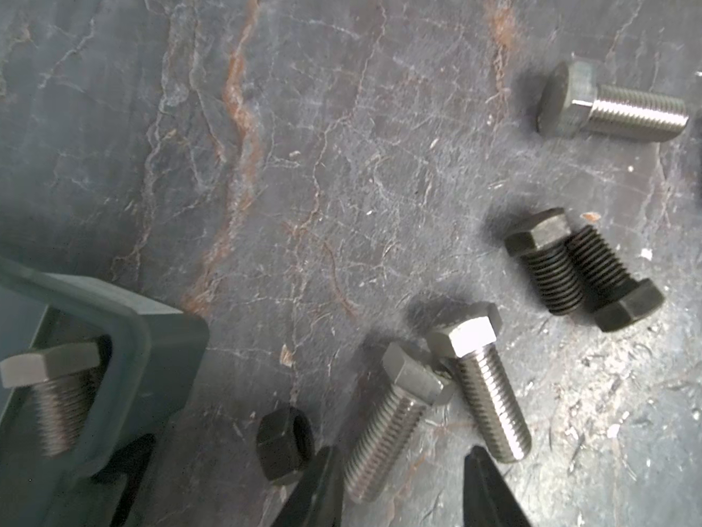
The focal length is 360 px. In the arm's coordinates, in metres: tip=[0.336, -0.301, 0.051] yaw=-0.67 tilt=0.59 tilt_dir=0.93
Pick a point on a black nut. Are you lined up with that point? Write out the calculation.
Black nut: at (282, 443)
Going straight down, the gripper lands at: (397, 438)
Offset right in the image: about -0.037 m
Offset up in the image: about 0.000 m
Image right, in the arm's axes = (cos(yaw), sin(yaw)) = (cos(-0.67), sin(-0.67)) = (0.784, -0.621)
Image up, in the arm's axes = (-sin(yaw), cos(yaw)) = (0.621, 0.784)
Move = offset right * image right + offset up * image up = -0.037 * (0.784, -0.621) + 0.000 * (0.621, 0.784) = (-0.029, 0.023) m
New position = tip + move = (0.336, -0.301) + (-0.029, 0.023) = (0.307, -0.278) m
Distance to move = sqrt((-0.029)^2 + 0.023^2) = 0.037 m
Lined up (within 0.02 m)? 0.037 >= 0.02, so no
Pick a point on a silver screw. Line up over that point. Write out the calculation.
Silver screw: at (54, 395)
Going straight down, the gripper lands at: (397, 438)
Offset right in the image: about -0.106 m
Offset up in the image: about 0.016 m
Image right, in the arm's axes = (cos(yaw), sin(yaw)) = (cos(-0.67), sin(-0.67)) = (0.784, -0.621)
Image up, in the arm's axes = (-sin(yaw), cos(yaw)) = (0.621, 0.784)
Move = offset right * image right + offset up * image up = -0.106 * (0.784, -0.621) + 0.016 * (0.621, 0.784) = (-0.073, 0.078) m
New position = tip + move = (0.336, -0.301) + (-0.073, 0.078) = (0.263, -0.223) m
Distance to move = sqrt((-0.073)^2 + 0.078^2) = 0.107 m
Already lined up (within 0.02 m)? 0.107 >= 0.02, so no
